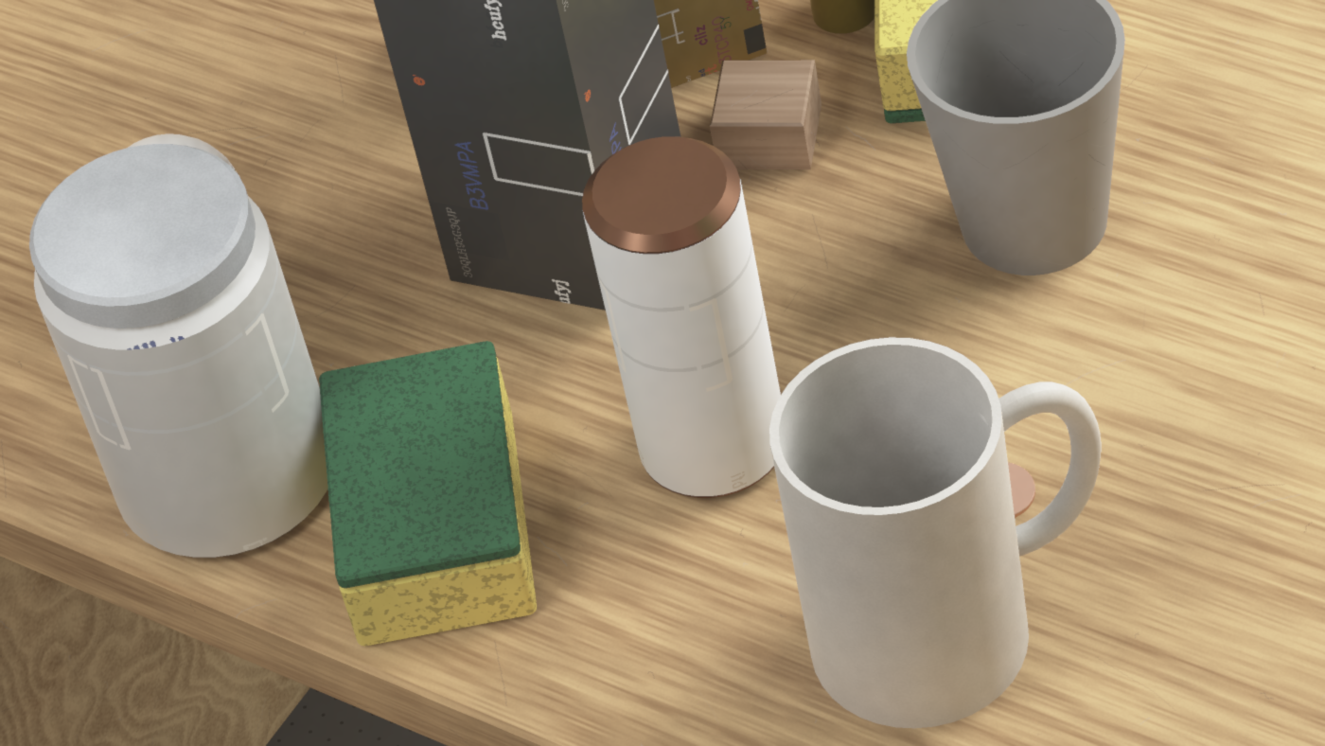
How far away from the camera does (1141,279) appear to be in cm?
140.1

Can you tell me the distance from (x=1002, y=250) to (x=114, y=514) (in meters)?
0.335

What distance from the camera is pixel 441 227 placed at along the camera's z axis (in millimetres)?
1428

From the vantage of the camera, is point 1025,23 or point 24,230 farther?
point 24,230

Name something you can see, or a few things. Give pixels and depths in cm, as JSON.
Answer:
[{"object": "block", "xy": [767, 114], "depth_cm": 145.0}, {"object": "can", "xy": [685, 312], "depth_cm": 128.6}]

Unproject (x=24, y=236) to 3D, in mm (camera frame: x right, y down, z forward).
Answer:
(-247, -53, 1501)

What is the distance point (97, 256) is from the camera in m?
1.292

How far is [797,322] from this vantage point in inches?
55.58

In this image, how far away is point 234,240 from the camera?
1.289 m

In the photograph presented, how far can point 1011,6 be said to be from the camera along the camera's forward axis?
4.570 ft

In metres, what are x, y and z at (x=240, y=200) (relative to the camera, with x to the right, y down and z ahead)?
(-0.141, -0.058, 1.299)

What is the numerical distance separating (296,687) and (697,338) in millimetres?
1109

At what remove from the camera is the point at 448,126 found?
138.2cm

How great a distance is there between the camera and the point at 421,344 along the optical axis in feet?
4.698

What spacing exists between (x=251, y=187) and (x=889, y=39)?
0.255 metres

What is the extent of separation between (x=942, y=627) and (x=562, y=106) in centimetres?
23.9

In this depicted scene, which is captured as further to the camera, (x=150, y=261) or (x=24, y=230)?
(x=24, y=230)

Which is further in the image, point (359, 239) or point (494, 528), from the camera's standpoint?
point (359, 239)
